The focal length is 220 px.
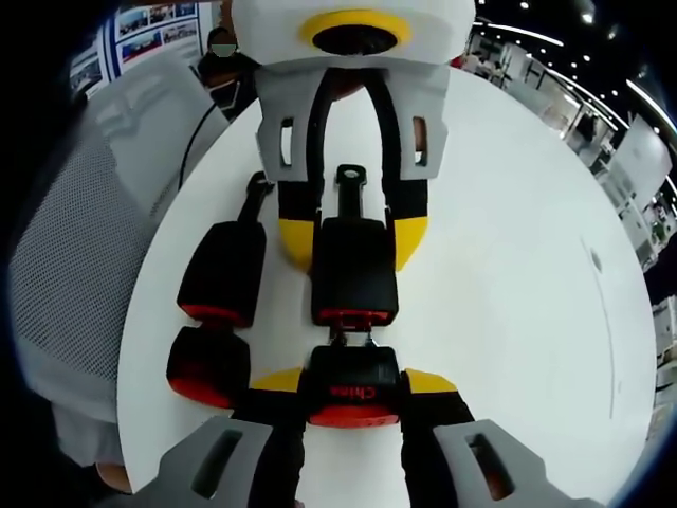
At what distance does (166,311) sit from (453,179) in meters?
0.328

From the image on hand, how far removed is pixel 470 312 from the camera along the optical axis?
0.512ft

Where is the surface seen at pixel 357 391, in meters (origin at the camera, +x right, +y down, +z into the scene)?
(0.006, 0.066, 0.101)

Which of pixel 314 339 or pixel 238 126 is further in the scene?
pixel 238 126

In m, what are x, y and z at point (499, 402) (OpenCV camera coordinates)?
(0.123, 0.111, 0.119)

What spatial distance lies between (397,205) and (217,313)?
0.128 meters

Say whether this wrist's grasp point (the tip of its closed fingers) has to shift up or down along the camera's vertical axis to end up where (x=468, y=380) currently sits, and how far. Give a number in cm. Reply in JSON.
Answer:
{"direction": "down", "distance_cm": 2.6}

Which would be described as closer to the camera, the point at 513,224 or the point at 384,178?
the point at 384,178

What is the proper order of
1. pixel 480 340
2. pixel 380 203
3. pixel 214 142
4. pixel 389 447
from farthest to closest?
1. pixel 214 142
2. pixel 380 203
3. pixel 480 340
4. pixel 389 447

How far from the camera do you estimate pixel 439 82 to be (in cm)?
7.7

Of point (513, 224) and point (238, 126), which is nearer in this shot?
point (513, 224)

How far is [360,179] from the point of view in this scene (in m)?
0.206

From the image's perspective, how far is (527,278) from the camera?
0.174 meters

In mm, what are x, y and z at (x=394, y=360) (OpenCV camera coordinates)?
(28, 55, 115)

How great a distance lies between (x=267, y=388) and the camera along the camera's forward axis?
0.263 feet

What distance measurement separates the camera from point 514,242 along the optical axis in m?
0.195

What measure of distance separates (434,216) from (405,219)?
3.38 inches

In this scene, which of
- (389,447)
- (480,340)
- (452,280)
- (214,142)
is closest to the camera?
(389,447)

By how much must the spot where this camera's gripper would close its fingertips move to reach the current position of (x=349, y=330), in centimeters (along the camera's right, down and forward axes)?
(-0.1, -1.8, 1.3)

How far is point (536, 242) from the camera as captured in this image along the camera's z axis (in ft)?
0.652

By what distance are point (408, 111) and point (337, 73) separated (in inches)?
1.76

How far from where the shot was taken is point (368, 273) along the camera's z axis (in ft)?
0.458

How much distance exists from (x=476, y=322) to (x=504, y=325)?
3.2 cm

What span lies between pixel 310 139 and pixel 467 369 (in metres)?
0.183

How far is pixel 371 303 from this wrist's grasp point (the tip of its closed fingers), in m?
0.040

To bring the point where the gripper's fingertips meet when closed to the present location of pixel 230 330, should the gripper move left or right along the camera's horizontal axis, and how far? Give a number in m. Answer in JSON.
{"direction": "left", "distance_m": 0.078}

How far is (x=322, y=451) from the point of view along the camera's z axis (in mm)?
105
